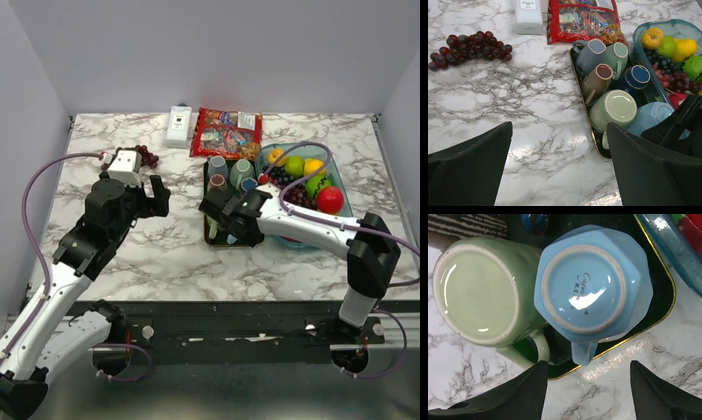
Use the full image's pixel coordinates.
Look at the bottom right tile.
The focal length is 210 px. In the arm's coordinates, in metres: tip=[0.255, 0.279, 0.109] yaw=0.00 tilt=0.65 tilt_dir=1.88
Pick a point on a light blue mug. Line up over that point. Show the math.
Light blue mug: pixel (588, 284)
Going straight down, the gripper lands at: (608, 338)
Offset right in the image ≈ 0.006 m, ignoring height (the point only appears left of the landing spot because of the viewpoint)
Offset up in the image ≈ 0.056 m
Image right, in the arm's axes = (cos(yaw), sin(yaw)) = (cos(0.00), sin(0.00)) = (1.000, 0.000)
Image up, in the arm's axes = (-sin(yaw), cos(yaw)) = (0.000, 1.000)
Move = offset right * image right + offset up * image up = 0.006 * (1.000, 0.000) + 0.056 * (0.000, 1.000) = (0.006, 0.056) m
Target = tip + move = (0.255, 0.279) + (0.006, 0.056) = (0.261, 0.335) m
Distance to move = sqrt(0.006^2 + 0.056^2) = 0.056 m
Lined up before the move (within 0.02 m)? 0.056 >= 0.02, so no
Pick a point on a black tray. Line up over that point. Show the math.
Black tray: pixel (662, 309)
Going straight down, the gripper lands at: (608, 338)
Offset right in the image ≈ 0.053 m
Offset up in the image ≈ 0.031 m
Image right, in the arm's axes = (cos(yaw), sin(yaw)) = (cos(0.00), sin(0.00)) = (1.000, 0.000)
Image up, in the arm's axes = (-sin(yaw), cos(yaw)) = (0.000, 1.000)
Move = offset right * image right + offset up * image up = 0.053 * (1.000, 0.000) + 0.031 * (0.000, 1.000) = (0.053, 0.031) m
Target = tip + move = (0.255, 0.279) + (0.053, 0.031) = (0.308, 0.310) m
Distance to move = sqrt(0.053^2 + 0.031^2) = 0.061 m
Lined up before the move (within 0.02 m)? 0.061 >= 0.02, so no
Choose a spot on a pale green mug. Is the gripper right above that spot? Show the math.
Pale green mug: pixel (477, 297)
Going straight down, the gripper lands at: (608, 338)
Offset right in the image ≈ -0.082 m
Offset up in the image ≈ 0.048 m
Image right, in the arm's axes = (cos(yaw), sin(yaw)) = (cos(0.00), sin(0.00)) = (1.000, 0.000)
Image up, in the arm's axes = (-sin(yaw), cos(yaw)) = (0.000, 1.000)
Move = offset right * image right + offset up * image up = -0.082 * (1.000, 0.000) + 0.048 * (0.000, 1.000) = (-0.082, 0.048) m
Target = tip + move = (0.255, 0.279) + (-0.082, 0.048) = (0.173, 0.327) m
Distance to move = sqrt((-0.082)^2 + 0.048^2) = 0.095 m
Lined up (within 0.02 m)? 0.095 >= 0.02, so no
